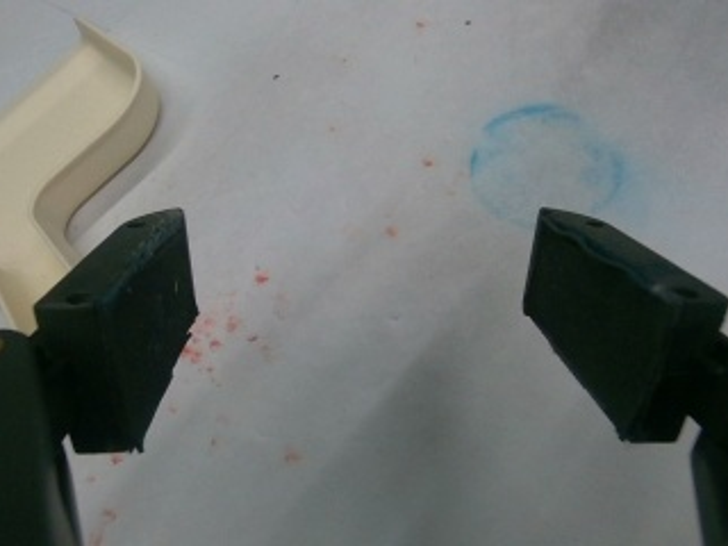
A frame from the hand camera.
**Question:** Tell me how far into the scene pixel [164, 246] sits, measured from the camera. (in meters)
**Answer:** I'd say 0.094 m.

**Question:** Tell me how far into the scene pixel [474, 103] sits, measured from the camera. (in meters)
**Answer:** I'd say 0.180 m.

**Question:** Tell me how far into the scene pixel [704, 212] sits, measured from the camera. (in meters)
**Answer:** I'd say 0.144 m.

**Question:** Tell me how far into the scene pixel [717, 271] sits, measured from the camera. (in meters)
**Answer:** I'd say 0.136 m.

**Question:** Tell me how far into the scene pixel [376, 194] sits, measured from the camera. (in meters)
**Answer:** I'd say 0.171 m.

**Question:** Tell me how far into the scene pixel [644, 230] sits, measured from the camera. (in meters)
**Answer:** I'd say 0.145 m.

